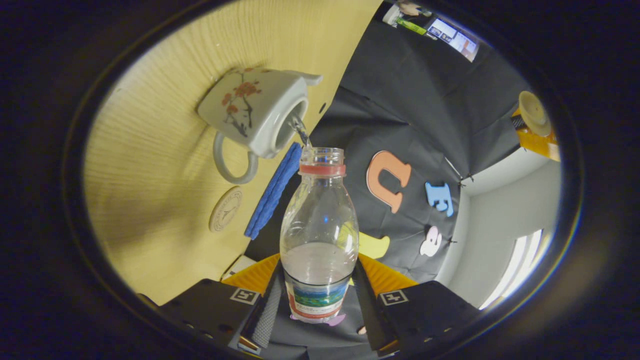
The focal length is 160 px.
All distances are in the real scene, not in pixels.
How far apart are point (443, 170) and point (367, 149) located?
565mm

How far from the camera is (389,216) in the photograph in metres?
0.77

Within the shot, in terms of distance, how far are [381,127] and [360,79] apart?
30.4cm

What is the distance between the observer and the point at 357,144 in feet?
2.08

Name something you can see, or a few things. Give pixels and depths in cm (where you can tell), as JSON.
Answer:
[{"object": "teapot", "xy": [252, 110]}, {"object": "bottle", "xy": [319, 235], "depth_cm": 9.5}]

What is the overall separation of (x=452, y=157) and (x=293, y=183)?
3.285 ft

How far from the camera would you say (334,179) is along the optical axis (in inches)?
4.08

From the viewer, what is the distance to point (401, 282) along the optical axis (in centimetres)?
7.6

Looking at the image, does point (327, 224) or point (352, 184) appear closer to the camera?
point (327, 224)

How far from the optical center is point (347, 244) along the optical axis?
0.325 ft

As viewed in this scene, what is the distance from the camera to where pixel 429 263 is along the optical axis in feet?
2.79

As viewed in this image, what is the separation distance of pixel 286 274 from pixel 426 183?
884 mm

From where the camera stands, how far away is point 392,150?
0.67 meters

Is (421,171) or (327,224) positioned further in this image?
(421,171)

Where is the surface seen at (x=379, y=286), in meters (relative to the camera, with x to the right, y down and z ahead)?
(0.036, 0.073, 0.076)

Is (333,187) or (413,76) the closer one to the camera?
(333,187)

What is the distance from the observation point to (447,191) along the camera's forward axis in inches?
31.78

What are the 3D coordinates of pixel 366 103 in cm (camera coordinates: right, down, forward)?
(21.5, -42.7, 65.7)
